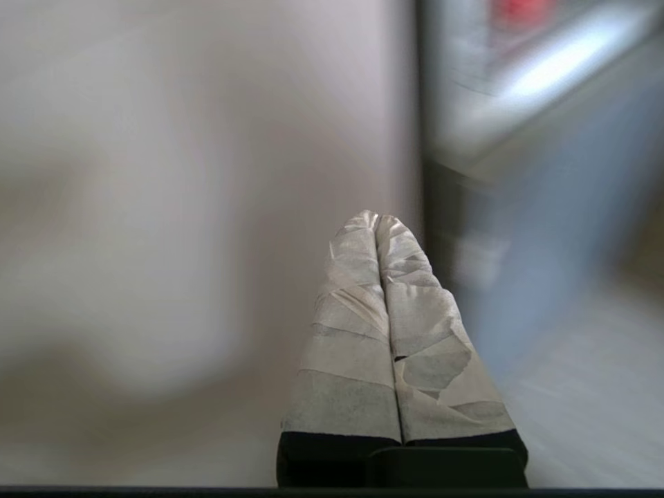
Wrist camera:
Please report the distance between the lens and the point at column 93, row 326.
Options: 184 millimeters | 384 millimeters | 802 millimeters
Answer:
384 millimeters
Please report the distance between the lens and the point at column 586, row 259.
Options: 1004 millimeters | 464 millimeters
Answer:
1004 millimeters
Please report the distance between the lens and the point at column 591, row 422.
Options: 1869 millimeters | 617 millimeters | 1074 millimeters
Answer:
1074 millimeters
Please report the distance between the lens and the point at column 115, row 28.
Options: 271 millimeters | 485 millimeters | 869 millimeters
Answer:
271 millimeters
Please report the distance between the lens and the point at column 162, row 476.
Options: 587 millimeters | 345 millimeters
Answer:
587 millimeters
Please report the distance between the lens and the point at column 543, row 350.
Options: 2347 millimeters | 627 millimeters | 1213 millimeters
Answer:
1213 millimeters
